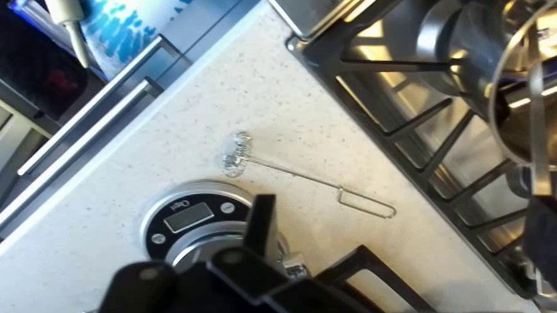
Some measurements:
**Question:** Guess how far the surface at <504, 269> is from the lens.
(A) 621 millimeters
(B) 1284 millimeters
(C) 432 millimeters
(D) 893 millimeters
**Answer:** (A)

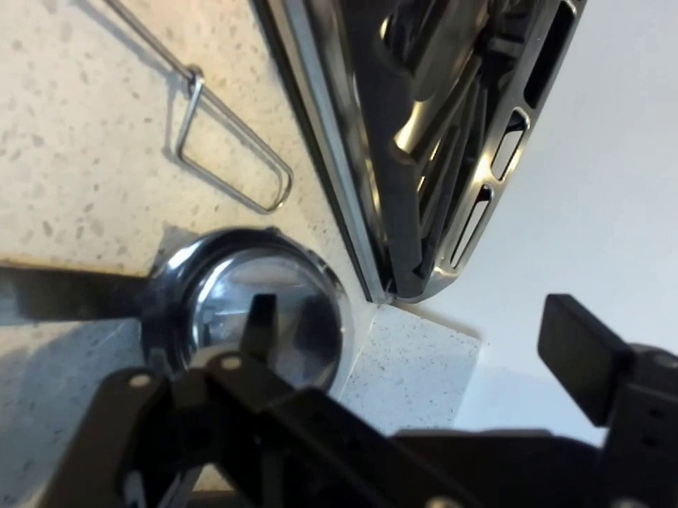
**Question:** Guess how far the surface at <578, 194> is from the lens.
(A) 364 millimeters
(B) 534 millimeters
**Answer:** (B)

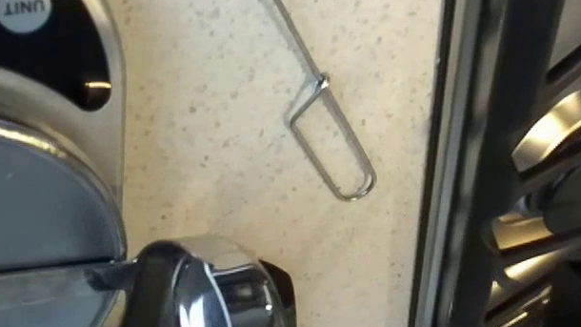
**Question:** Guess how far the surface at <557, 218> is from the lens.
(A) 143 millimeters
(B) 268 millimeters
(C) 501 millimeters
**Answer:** (C)

